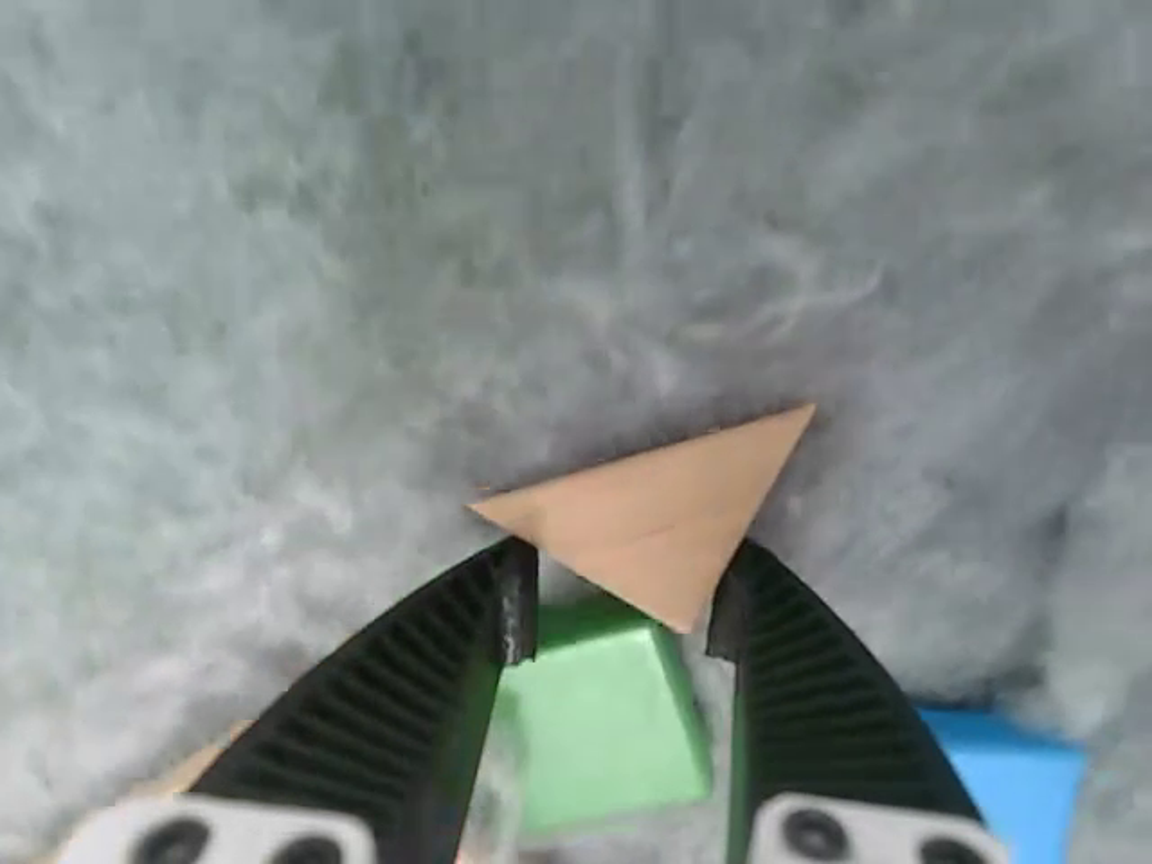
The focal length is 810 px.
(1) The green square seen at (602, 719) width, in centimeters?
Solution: Roughly 2.9 centimeters.
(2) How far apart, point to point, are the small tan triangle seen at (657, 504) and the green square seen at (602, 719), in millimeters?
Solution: Close to 41 millimeters.
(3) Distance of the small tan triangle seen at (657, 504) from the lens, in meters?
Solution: Estimated at 0.110 meters.
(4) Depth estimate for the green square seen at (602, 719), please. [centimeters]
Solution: 12.9 centimeters from the camera.
